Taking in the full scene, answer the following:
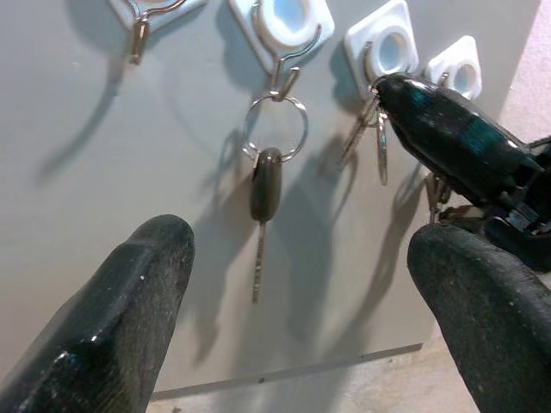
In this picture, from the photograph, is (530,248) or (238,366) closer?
(530,248)

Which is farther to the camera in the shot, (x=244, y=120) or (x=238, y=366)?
(x=238, y=366)

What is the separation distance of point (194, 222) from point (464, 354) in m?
0.124

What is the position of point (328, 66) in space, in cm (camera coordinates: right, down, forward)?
(2.6, -7.0, 17.5)

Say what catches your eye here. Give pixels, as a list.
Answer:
- key ring (382,148)

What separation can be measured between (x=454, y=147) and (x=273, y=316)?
0.133m

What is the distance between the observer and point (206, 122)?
15.6 cm

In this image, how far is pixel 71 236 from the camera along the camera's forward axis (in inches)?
5.64

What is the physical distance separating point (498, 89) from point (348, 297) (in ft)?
0.588

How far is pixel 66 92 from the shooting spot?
0.424 feet

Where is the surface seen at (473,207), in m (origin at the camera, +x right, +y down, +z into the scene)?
(0.102, 0.001, 0.180)

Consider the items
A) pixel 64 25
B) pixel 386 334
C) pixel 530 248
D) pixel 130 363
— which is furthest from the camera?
pixel 386 334

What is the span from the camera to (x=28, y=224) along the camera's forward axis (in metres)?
0.135

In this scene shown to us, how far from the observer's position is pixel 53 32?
0.123 m

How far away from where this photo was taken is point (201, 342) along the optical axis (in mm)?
189

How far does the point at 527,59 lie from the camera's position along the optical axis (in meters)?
0.249

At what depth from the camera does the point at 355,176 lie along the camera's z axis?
203 millimetres

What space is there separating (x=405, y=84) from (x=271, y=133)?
6.7 centimetres
